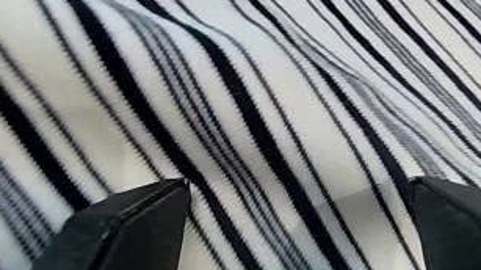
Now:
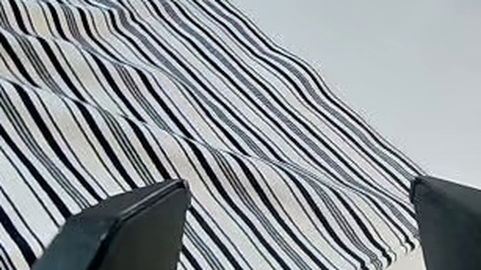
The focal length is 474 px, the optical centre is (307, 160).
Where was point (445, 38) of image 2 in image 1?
out of view
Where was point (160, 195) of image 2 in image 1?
on the gripper
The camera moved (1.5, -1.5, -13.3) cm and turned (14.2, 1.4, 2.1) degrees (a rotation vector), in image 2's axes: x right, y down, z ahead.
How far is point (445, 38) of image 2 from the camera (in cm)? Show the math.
Same point in image 1: out of view, so can't triangulate
Depth by eye ≈ 47.7 cm
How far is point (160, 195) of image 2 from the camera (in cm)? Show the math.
Same point in image 1: it moves with the camera, so can't triangulate
Depth by eye ≈ 9.1 cm
